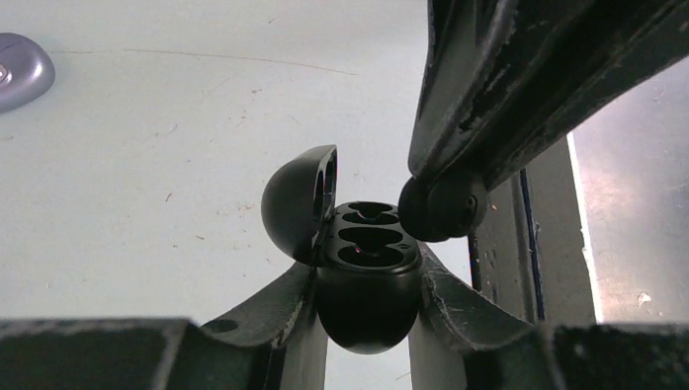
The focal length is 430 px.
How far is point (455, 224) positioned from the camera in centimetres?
9.6

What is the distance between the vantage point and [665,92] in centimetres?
47.9

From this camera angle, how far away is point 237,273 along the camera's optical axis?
0.316 metres

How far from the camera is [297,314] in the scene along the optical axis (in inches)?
3.25

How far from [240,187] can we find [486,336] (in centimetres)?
28.5

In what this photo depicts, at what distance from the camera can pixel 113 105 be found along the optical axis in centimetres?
32.6

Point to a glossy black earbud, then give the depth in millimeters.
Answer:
[444,207], 93 millimeters

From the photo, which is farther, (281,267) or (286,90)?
(286,90)

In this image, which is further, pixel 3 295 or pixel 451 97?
pixel 3 295

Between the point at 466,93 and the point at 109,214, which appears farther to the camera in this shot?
the point at 109,214

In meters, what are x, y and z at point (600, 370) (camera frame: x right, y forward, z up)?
(0.019, 0.029, -0.013)

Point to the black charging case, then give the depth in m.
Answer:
[368, 306], 0.091 m

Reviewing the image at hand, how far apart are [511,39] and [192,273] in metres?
0.293

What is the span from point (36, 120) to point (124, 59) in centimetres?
7.4

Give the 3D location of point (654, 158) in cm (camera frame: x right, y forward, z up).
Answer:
(34.6, 44.5, 4.1)

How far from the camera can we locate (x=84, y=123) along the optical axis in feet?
1.044

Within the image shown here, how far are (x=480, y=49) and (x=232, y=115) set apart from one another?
0.303 meters

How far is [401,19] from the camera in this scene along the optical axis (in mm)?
413

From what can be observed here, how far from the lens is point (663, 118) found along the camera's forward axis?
1.529 feet
